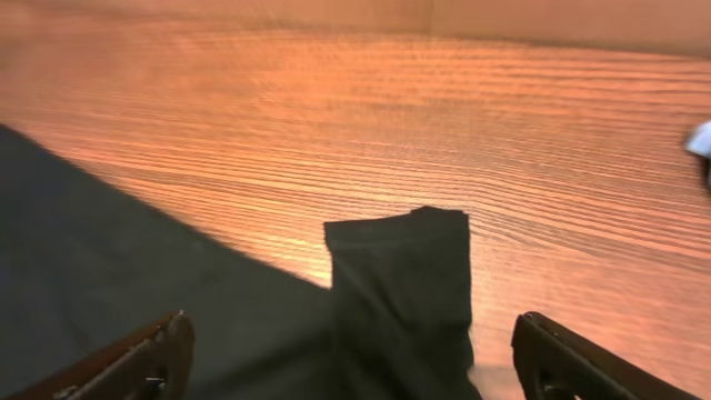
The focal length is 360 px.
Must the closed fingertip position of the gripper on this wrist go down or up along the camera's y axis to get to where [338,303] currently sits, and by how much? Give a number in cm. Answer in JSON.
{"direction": "down", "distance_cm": 3.8}

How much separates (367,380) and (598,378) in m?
0.193

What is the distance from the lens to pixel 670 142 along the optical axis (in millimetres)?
262

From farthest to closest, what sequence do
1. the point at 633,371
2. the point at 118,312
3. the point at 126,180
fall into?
1. the point at 126,180
2. the point at 118,312
3. the point at 633,371

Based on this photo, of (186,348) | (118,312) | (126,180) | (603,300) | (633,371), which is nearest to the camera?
(633,371)

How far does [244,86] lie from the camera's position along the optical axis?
31.6 cm

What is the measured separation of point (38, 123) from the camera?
326 mm

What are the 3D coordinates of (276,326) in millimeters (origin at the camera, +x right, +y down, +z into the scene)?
(-53, 88, 250)

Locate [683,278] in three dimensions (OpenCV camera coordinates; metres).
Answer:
(0.217, 0.052, 0.233)

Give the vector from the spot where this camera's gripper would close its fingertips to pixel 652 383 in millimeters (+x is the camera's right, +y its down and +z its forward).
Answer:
(49, -5, -36)

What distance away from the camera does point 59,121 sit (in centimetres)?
32.5

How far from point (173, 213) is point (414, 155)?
19.5 cm

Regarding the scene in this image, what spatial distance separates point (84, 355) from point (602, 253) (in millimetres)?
370

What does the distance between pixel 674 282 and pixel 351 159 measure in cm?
23.3

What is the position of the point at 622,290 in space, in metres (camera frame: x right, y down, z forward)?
(0.178, 0.060, 0.235)

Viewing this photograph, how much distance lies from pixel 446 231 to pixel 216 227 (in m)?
0.173

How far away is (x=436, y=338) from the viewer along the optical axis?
0.777ft

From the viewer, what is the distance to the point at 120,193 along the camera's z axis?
0.294 meters

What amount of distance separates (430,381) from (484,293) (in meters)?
0.067

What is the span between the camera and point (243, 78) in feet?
1.046

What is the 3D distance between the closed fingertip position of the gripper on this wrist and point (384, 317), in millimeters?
158

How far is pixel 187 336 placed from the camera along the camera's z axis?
9.3 cm

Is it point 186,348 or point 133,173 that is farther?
point 133,173

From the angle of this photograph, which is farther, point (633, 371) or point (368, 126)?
point (368, 126)

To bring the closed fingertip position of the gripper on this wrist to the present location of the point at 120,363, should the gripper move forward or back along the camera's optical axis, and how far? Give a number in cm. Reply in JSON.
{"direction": "back", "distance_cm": 2.9}

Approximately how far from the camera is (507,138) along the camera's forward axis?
27.6 cm

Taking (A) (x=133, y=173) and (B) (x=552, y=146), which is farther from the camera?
(A) (x=133, y=173)
